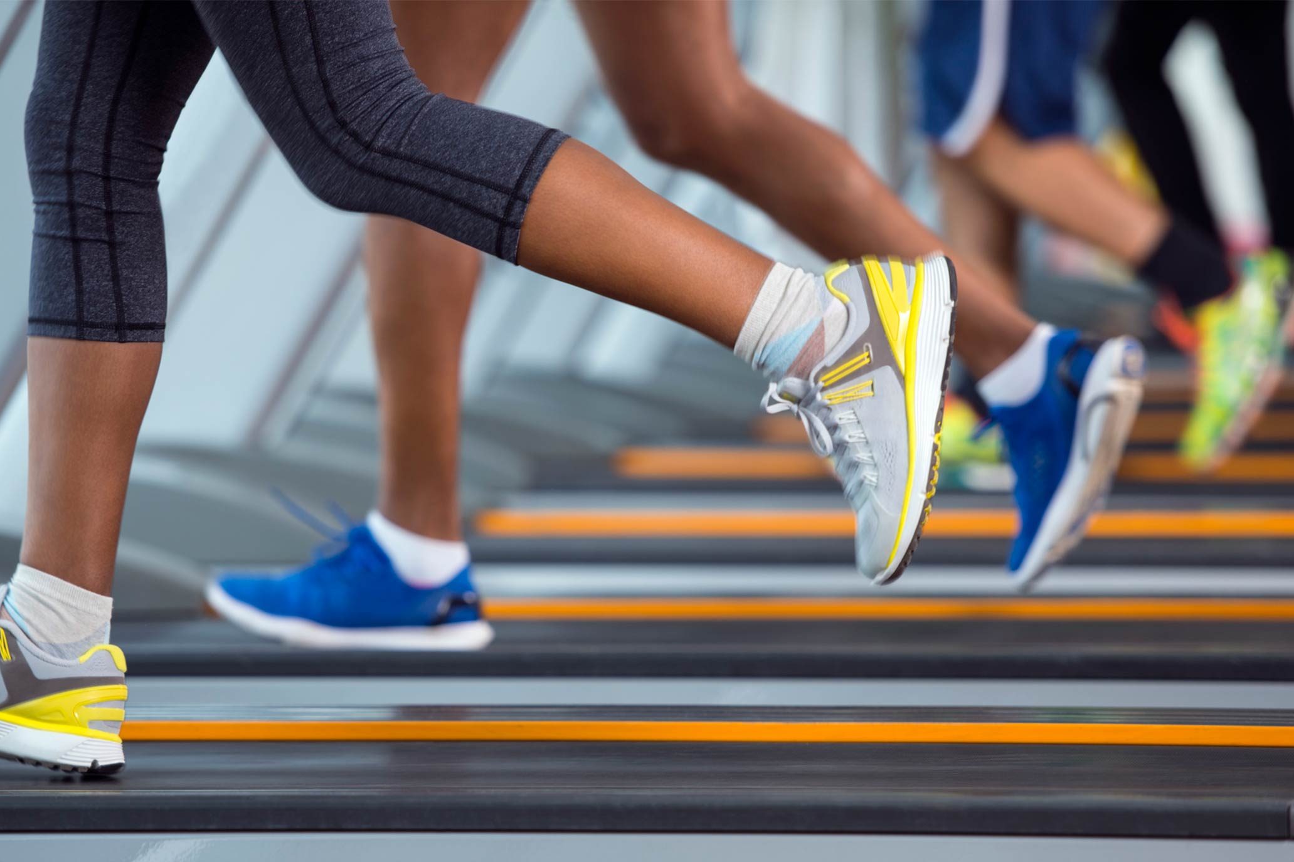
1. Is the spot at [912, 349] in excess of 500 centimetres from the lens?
nope
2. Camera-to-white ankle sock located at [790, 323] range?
199 centimetres
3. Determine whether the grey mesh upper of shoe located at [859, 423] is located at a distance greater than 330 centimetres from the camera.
nope
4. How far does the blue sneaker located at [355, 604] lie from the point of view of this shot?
259 centimetres
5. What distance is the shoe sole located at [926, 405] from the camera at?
205 centimetres
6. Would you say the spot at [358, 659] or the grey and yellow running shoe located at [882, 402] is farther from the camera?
the spot at [358, 659]
